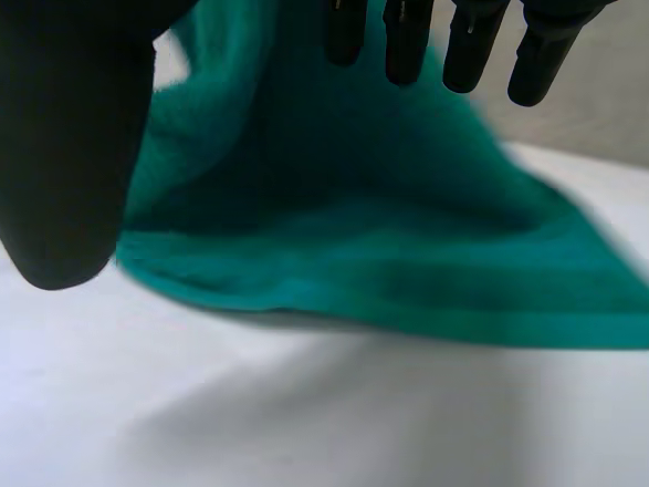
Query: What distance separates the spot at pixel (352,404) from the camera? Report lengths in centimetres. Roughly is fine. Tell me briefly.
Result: From where the picture was taken, the spot at pixel (352,404) is about 19 cm away.
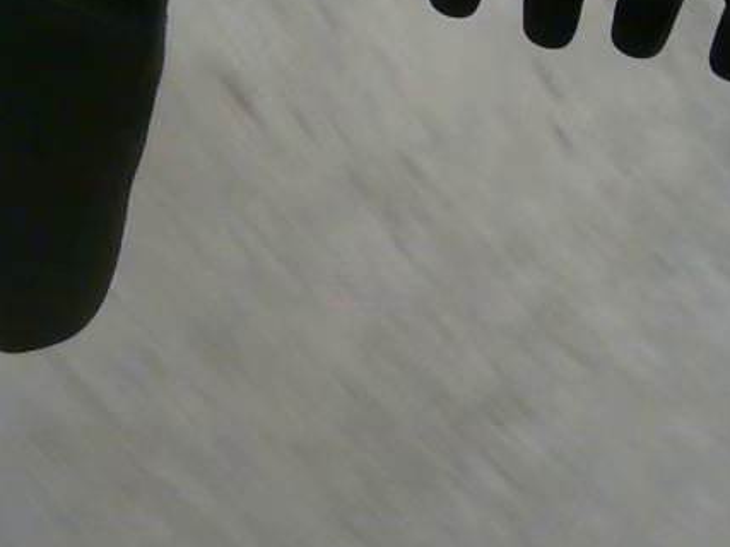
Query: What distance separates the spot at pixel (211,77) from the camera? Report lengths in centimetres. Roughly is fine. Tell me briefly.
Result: From where the picture was taken, the spot at pixel (211,77) is about 63 cm away.
